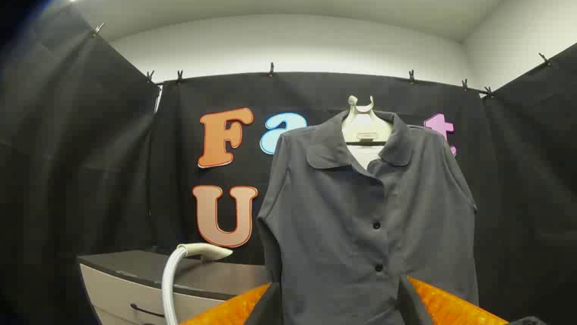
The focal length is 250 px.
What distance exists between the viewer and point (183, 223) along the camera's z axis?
116.7 cm

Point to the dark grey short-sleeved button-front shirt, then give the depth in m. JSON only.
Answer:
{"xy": [372, 241], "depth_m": 0.434}

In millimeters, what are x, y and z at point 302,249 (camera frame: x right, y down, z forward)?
(23, 190, 451)

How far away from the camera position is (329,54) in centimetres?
192.7

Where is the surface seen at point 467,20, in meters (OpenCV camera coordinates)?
(1.778, -1.875, 1.753)

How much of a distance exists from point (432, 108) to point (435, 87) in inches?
8.26

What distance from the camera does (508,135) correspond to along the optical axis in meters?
1.026

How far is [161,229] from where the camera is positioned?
3.691 ft

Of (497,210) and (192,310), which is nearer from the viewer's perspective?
(192,310)

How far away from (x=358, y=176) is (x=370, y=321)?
342 millimetres

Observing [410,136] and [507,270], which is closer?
[410,136]

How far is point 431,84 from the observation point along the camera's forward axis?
130.9 centimetres

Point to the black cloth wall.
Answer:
(76,165)

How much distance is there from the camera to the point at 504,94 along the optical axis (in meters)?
1.103

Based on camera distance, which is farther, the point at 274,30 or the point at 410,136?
the point at 274,30

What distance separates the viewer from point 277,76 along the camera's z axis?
137.6 centimetres

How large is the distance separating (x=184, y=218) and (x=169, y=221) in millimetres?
83

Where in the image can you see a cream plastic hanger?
[364,123]

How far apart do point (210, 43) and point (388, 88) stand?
5.500 ft

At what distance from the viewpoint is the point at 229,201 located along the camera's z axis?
1146 millimetres
